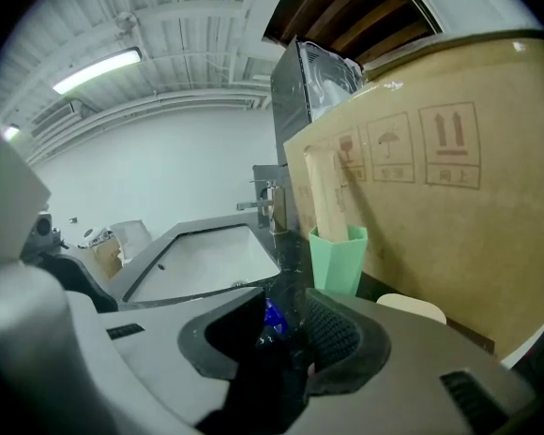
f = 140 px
Q1. Can you estimate how far the surface at 365,202 is from the surface at 157,217 (centimeters)?
A1. about 276.8 centimetres

Q2. How far from the camera would you say the blue cap at pixel 269,317 is (centimeters)?
A2. about 10.4 centimetres

Q3. Is the surface at 254,167 in excess of 300 centimetres from the lens?
A3. no

Q4. distance camera the surface at 370,105
Give it in centimeters.
A4. about 11.1 centimetres

Q5. The surface at 365,202 — depth (centimeters)?
A5. about 16.6 centimetres

Q6. Assess if the surface at 207,117 is at a larger distance from the camera than the surface at 367,196.
A6. yes

Q7. What depth would a depth sensor at the camera report for the surface at 157,217 (centimeters)?
A7. about 204.3 centimetres

Q8. From where this photo was taken, how far away is the surface at 294,153 (centimeters)?
A8. about 31.8 centimetres

